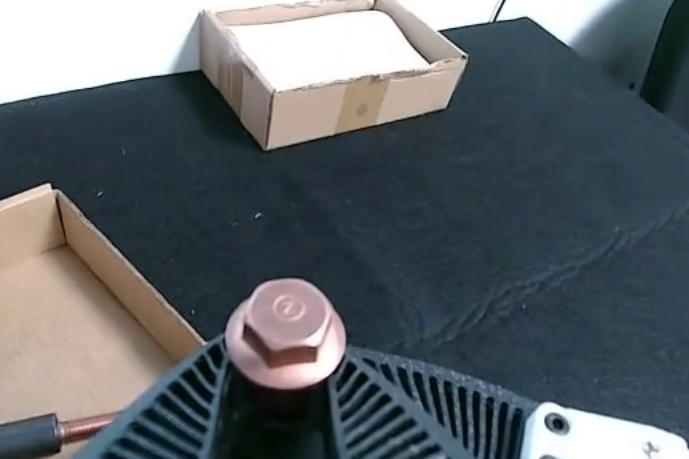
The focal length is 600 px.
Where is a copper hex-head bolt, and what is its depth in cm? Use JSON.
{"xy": [285, 334], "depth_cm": 10.4}
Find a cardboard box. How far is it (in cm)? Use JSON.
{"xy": [290, 116], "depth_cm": 41.1}
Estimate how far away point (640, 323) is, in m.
0.371
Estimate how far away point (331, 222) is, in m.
0.380
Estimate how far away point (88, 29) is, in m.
0.452
